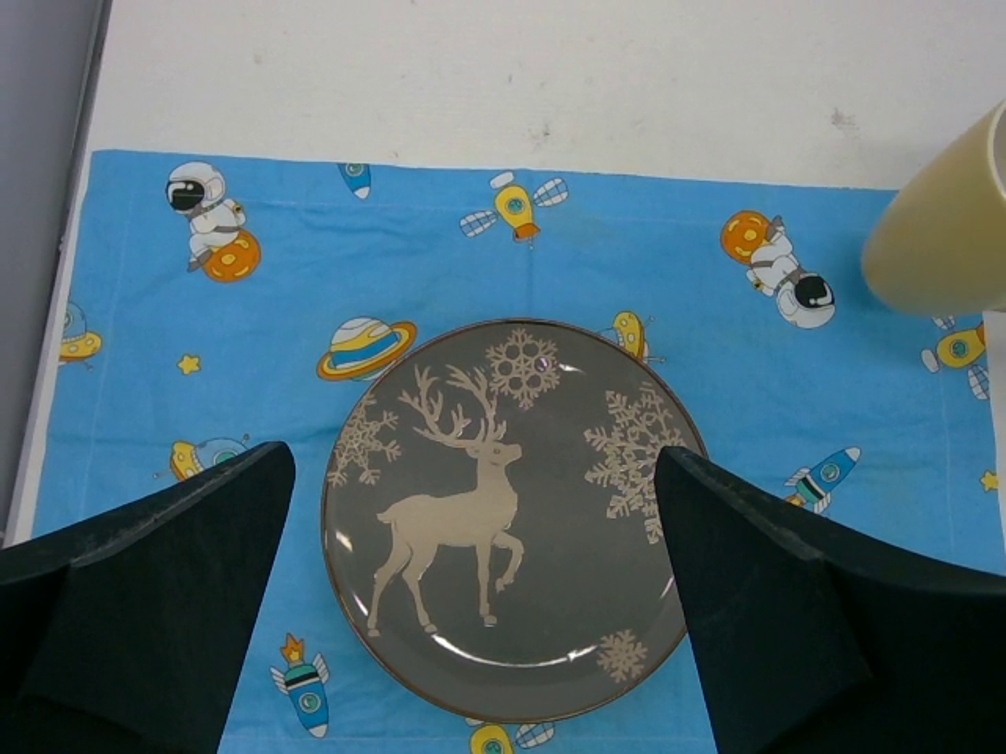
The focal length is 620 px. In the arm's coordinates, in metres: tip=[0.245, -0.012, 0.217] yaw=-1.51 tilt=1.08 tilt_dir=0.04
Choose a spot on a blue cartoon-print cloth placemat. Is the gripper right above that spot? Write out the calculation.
Blue cartoon-print cloth placemat: at (228, 291)
Spot straight below the gripper: (474, 487)
Gap right in the picture ≈ -0.145 m
Gap up in the picture ≈ 0.114 m
Picture right, in the arm's axes = (cos(yaw), sin(yaw)) = (cos(-1.51), sin(-1.51)) = (0.061, -0.998)
Picture up, in the arm's axes = (-sin(yaw), cos(yaw)) = (0.998, 0.061)
Move = gap right * picture right + gap up * picture up = -0.145 * (0.061, -0.998) + 0.114 * (0.998, 0.061) = (0.105, 0.152) m
Target = tip + move = (0.245, -0.012) + (0.105, 0.152) = (0.350, 0.140) m
Length of the move = sqrt(0.105^2 + 0.152^2) = 0.185 m
Lined up (within 0.02 m)? 0.185 >= 0.02, so no
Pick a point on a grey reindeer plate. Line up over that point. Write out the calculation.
Grey reindeer plate: at (497, 556)
Spot straight below the gripper: (474, 487)
Gap right in the picture ≈ 0.014 m
Gap up in the picture ≈ -0.037 m
Picture right, in the arm's axes = (cos(yaw), sin(yaw)) = (cos(-1.51), sin(-1.51)) = (0.061, -0.998)
Picture up, in the arm's axes = (-sin(yaw), cos(yaw)) = (0.998, 0.061)
Move = gap right * picture right + gap up * picture up = 0.014 * (0.061, -0.998) + (-0.037) * (0.998, 0.061) = (-0.036, -0.016) m
Target = tip + move = (0.245, -0.012) + (-0.036, -0.016) = (0.209, -0.028) m
Length of the move = sqrt((-0.036)^2 + (-0.016)^2) = 0.039 m
Lined up to begin with (within 0.02 m)? 0.039 >= 0.02, so no
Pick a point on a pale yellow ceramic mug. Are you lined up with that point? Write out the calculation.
Pale yellow ceramic mug: at (934, 255)
Spot straight below the gripper: (474, 487)
Gap right in the picture ≈ 0.212 m
Gap up in the picture ≈ 0.102 m
Picture right, in the arm's axes = (cos(yaw), sin(yaw)) = (cos(-1.51), sin(-1.51)) = (0.061, -0.998)
Picture up, in the arm's axes = (-sin(yaw), cos(yaw)) = (0.998, 0.061)
Move = gap right * picture right + gap up * picture up = 0.212 * (0.061, -0.998) + 0.102 * (0.998, 0.061) = (0.115, -0.205) m
Target = tip + move = (0.245, -0.012) + (0.115, -0.205) = (0.360, -0.217) m
Length of the move = sqrt(0.115^2 + (-0.205)^2) = 0.235 m
Lined up (within 0.02 m)? 0.235 >= 0.02, so no
